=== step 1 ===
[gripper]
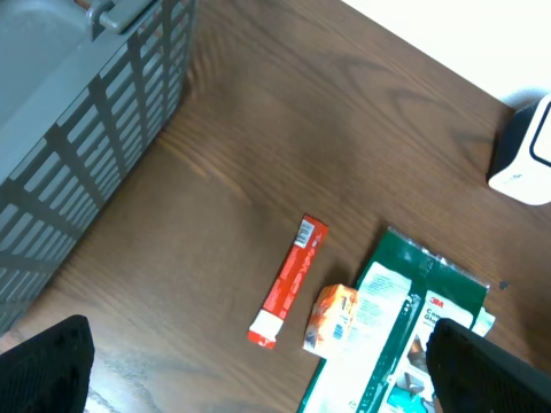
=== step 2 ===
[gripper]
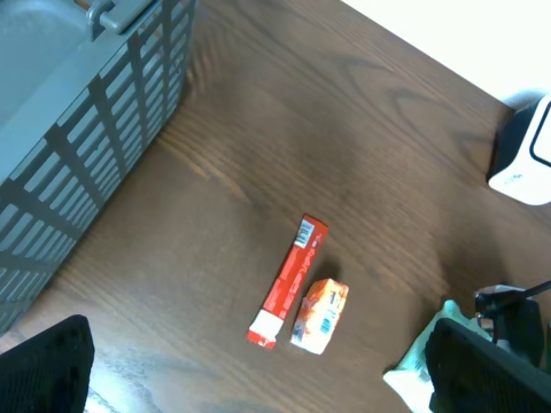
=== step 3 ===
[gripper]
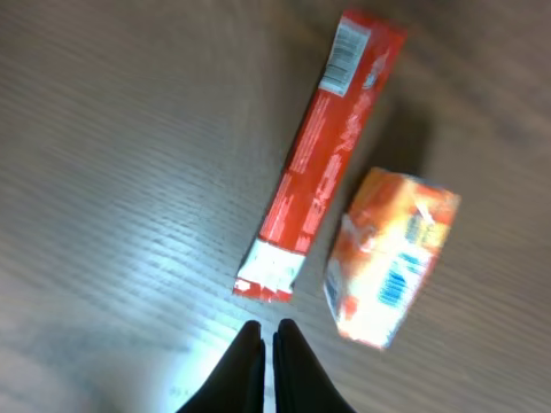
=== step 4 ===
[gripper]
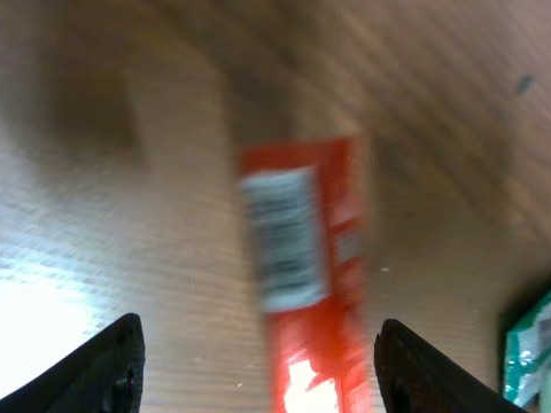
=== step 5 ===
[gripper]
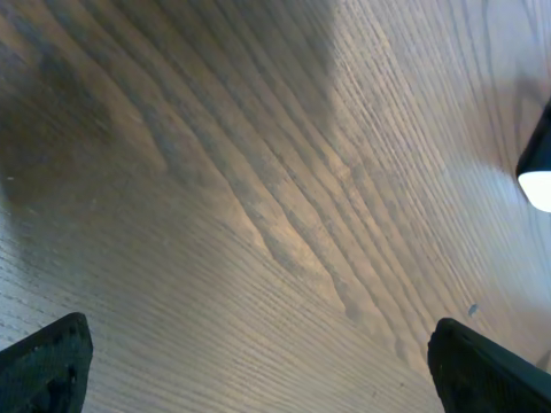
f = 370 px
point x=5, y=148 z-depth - 12.3 centimeters.
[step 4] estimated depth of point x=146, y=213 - 14.3 centimeters.
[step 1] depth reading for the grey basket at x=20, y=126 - 18.7 centimeters.
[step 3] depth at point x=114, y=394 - 22.6 centimeters.
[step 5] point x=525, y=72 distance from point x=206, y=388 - 35.2 centimeters.
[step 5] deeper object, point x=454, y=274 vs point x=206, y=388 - Point x=454, y=274.
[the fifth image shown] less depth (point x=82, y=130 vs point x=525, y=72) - Point x=82, y=130.
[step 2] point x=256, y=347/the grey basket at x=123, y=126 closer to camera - The grey basket at x=123, y=126.
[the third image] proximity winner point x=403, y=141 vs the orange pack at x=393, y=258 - The orange pack at x=393, y=258.
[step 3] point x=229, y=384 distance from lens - 6.3 centimeters.
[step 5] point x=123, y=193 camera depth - 15.0 centimeters.
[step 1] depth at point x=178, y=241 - 41.8 centimeters.
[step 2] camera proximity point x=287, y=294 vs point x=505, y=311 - Point x=505, y=311.
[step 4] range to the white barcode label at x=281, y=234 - 17.7 centimeters.
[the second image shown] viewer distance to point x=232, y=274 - 42.3 centimeters.
